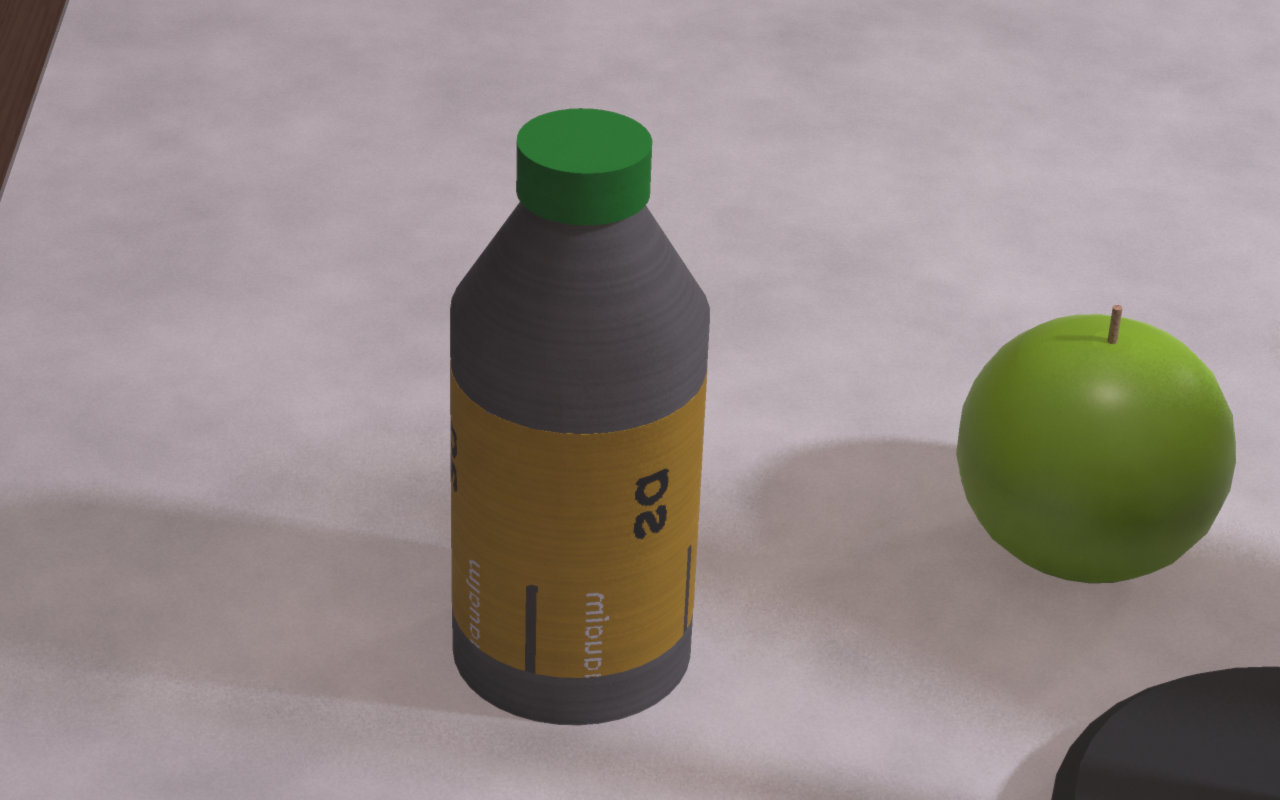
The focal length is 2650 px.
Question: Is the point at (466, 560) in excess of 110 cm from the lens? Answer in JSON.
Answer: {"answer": false}

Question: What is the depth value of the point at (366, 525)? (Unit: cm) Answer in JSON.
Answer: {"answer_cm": 70.3}

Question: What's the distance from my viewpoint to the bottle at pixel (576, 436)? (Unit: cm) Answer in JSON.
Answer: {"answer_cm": 59.2}

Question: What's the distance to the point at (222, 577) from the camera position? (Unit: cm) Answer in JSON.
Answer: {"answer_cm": 68.3}

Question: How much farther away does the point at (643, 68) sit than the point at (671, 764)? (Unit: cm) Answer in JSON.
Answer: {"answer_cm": 30.0}

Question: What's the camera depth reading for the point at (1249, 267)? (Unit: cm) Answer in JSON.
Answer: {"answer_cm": 83.0}

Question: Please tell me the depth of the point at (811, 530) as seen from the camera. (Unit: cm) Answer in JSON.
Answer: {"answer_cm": 70.8}

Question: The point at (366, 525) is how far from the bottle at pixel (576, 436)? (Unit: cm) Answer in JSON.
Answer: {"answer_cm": 12.8}

